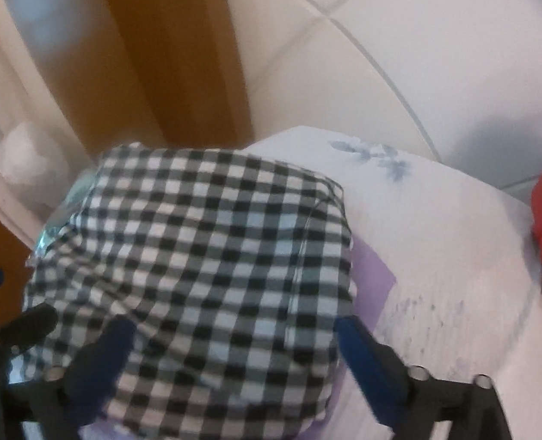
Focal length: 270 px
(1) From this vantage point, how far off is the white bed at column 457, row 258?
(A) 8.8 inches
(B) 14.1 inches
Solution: A
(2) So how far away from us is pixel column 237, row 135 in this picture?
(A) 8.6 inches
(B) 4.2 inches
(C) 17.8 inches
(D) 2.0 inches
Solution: C
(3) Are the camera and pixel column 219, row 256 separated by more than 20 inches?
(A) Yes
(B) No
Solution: B
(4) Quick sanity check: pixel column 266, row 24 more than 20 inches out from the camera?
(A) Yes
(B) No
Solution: B
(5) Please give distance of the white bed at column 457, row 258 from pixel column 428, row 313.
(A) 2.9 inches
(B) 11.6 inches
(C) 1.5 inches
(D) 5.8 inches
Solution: A
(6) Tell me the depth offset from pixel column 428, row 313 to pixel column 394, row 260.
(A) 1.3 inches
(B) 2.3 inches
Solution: A
